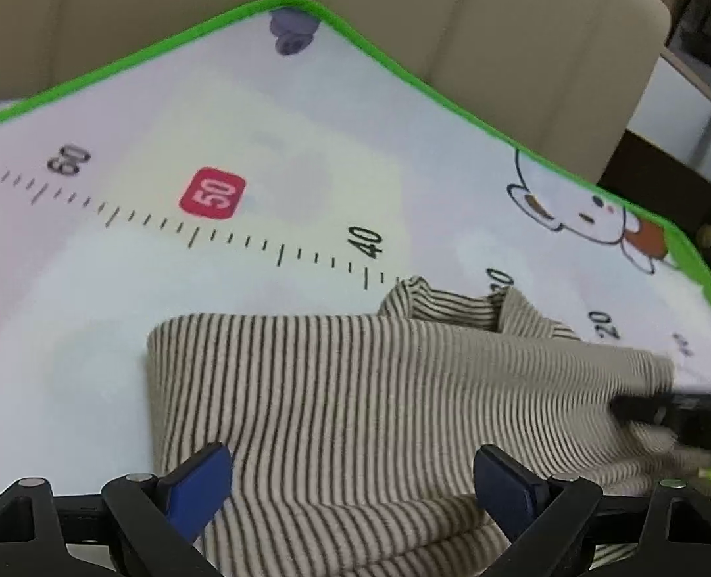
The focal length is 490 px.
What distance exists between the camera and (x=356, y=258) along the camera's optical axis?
0.292 metres

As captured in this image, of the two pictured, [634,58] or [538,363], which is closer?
[538,363]

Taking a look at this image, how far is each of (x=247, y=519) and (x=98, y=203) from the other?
208mm

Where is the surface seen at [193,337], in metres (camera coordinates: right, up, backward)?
(-0.058, -0.017, -0.168)

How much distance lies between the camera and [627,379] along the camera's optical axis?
0.782ft

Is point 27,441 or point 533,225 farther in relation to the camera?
point 533,225

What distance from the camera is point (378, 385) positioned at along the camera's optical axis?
7.07 inches

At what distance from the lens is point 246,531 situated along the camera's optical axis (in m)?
0.125

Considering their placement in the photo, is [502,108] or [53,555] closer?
[53,555]

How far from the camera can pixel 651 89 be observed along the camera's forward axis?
68.3 centimetres

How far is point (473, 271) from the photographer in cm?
32.7

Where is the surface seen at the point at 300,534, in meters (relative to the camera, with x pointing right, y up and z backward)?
(-0.016, -0.070, -0.128)

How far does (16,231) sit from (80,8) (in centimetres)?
24.1

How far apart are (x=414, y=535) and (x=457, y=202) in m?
0.313

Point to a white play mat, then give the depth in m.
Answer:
(20, 307), 0.181 m

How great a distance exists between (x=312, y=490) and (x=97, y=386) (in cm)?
9.4

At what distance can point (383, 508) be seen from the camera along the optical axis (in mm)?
147

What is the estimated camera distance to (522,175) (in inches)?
19.55
